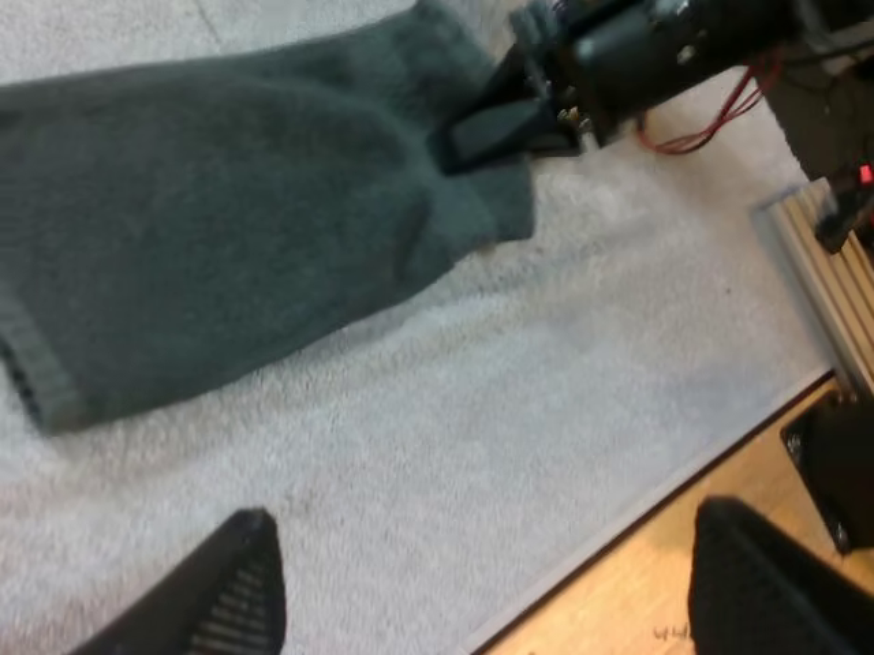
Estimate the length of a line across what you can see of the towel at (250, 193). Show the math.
Actual size ≈ 15.0 cm
Edges: (223, 57), (284, 355)
Size in pixels = √((284 - 223)² + (355 - 57)²) = 304 px
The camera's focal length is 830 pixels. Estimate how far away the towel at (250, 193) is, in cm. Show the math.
Depth = focal length × actual size / size in pixels = 830 × 15.0 / 304 = 41.0 cm
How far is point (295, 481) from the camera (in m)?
0.358
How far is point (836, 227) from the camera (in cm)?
59.9
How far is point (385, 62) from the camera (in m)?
0.444
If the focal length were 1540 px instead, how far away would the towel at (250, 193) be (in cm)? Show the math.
Depth = focal length × actual size / size in pixels = 1540 × 15.0 / 304 = 76.0 cm
